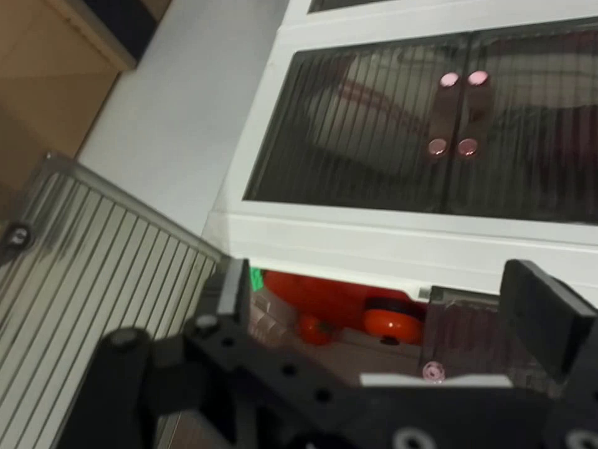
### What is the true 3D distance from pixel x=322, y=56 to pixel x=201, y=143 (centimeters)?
58.0 centimeters

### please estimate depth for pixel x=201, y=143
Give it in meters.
1.020 meters

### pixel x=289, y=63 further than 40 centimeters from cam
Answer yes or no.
yes

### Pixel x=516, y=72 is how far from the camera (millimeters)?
402 millimeters

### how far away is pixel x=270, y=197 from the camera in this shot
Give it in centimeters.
44.0 centimeters

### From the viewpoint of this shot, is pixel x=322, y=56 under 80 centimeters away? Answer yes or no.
yes

